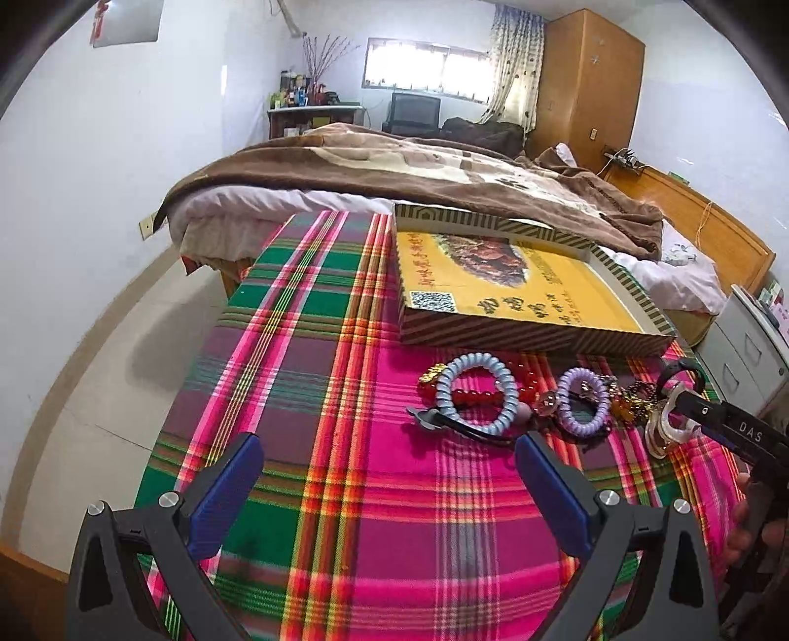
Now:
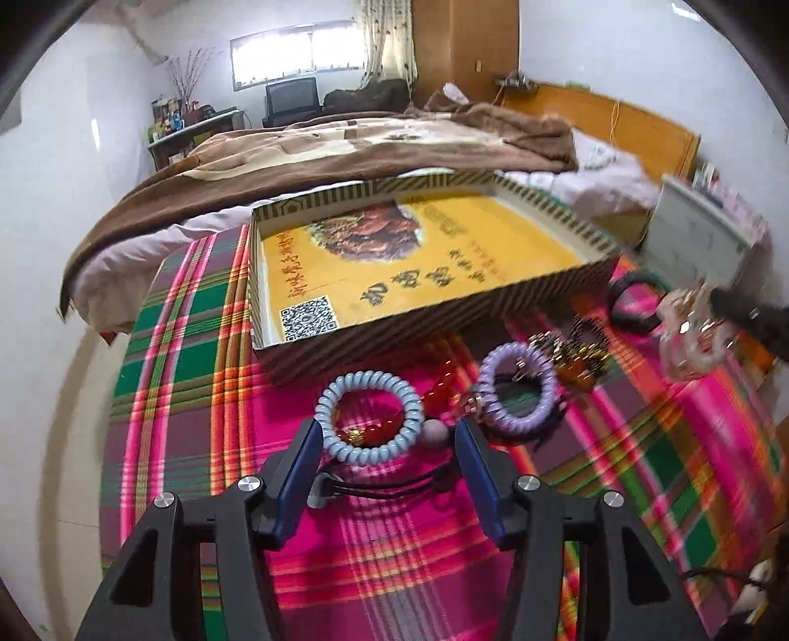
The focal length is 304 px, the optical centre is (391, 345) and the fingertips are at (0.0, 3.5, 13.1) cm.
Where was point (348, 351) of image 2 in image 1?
[469, 336]
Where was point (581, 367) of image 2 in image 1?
[628, 409]
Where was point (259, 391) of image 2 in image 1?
[386, 343]
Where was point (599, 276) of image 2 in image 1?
[653, 348]
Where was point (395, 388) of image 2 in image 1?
[501, 375]
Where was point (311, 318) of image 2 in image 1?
[437, 306]
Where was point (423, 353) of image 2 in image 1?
[519, 358]
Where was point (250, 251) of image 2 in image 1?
[387, 237]
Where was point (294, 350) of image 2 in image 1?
[431, 320]
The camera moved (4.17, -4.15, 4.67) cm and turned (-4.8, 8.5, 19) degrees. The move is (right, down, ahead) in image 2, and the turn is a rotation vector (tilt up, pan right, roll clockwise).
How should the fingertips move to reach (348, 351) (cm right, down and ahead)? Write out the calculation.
In image 1: (469, 336)
Lens distortion: small
Corrected for the turn = (469, 336) rotated by (4.8, -8.5, -19) degrees = (412, 294)
Shift in x = 412 - 348 = 64 px
Pixels from centre = 412 - 391 = 21 px
Depth = (focal length * move right - pixels from centre * move ahead) / shift = (304 * 4.17 - 21 * 4.67) / 64 = (1267.68 - 98.07) / 64 = 1169.61 / 64 = 18.3 cm
Right of the camera = (x - centre x) * depth / focal length = (348 - 391) * 18.3 / 304 = -2.6 cm
Down from the camera = (y - centre y) * depth / focal length = (351 - 345) * 18.3 / 304 = 0.4 cm
Offset = (right, down, depth) - fingertips = (-2.6, 0.4, 18.3) - (0.0, 3.5, 13.1) = (-2.6, -3.1, 5.2) cm
Would the fingertips close on that exact spot? no
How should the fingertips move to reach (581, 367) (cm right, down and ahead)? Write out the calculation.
In image 1: (628, 409)
Lens distortion: too large to triangulate
Estimated depth ~ 16.7 cm
Right of the camera ~ 12.2 cm
Down from the camera ~ 1.4 cm
Offset = (right, down, depth) - fingertips = (12.2, 1.4, 16.7) - (0.0, 3.5, 13.1) = (12.2, -2.1, 3.6) cm
Would the fingertips close on that exact spot? no
